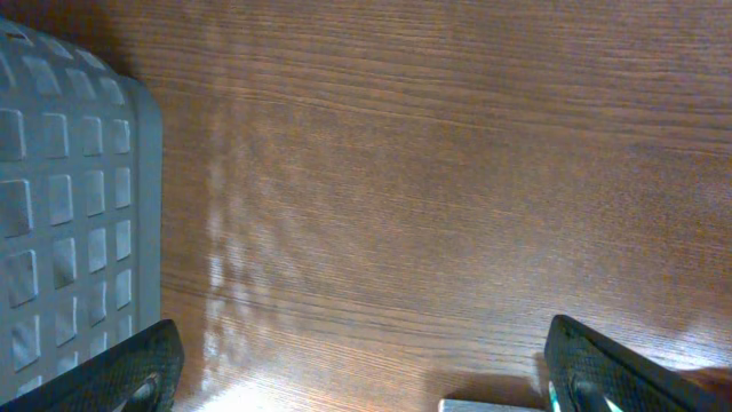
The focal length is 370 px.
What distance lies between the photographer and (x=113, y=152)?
23.2 cm

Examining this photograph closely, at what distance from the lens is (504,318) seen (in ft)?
0.842

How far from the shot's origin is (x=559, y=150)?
0.758ft

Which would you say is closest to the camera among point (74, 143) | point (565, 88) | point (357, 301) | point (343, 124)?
point (74, 143)

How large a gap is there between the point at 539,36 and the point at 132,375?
0.253 m

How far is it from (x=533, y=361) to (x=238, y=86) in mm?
288

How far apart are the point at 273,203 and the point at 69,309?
0.138m

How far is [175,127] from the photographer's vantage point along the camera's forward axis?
0.289 metres

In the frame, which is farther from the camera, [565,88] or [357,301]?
[357,301]

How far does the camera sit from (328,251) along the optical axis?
0.911 ft

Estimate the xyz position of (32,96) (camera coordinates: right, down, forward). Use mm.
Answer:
(-163, -54, 179)

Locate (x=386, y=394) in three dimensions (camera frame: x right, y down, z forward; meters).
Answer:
(0.014, 0.146, 0.287)

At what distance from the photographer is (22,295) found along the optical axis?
0.186 meters

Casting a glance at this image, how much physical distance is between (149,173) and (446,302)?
9.44 inches

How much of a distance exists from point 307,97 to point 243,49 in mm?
60

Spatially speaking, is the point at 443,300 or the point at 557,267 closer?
the point at 557,267

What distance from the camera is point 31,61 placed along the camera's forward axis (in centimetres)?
18.5

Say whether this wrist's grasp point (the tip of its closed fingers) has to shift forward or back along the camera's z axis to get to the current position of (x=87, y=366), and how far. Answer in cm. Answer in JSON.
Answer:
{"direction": "back", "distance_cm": 2.7}

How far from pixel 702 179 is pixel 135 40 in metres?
0.398

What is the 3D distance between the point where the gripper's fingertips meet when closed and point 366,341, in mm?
200

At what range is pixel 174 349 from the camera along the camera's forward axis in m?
0.092

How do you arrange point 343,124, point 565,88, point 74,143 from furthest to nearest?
point 343,124
point 565,88
point 74,143

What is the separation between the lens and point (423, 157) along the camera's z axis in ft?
0.821

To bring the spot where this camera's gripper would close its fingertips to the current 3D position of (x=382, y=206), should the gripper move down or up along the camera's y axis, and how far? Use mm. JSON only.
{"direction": "up", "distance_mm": 34}

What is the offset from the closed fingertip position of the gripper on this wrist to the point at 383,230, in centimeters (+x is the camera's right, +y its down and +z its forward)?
(1.3, -1.7, 17.0)

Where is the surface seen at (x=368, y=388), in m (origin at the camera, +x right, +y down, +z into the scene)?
(0.001, 0.142, 0.290)

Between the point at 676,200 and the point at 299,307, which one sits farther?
the point at 299,307
